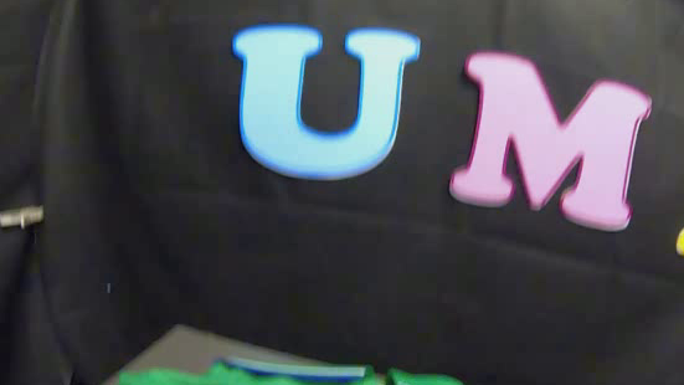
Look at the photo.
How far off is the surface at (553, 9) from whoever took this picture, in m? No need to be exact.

0.59 metres

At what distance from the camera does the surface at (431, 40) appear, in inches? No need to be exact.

25 inches

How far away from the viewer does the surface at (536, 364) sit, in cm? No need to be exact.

70 centimetres

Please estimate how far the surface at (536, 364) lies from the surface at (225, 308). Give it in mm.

668 millimetres

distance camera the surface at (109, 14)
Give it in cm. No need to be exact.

69 centimetres

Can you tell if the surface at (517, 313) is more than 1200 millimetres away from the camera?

no

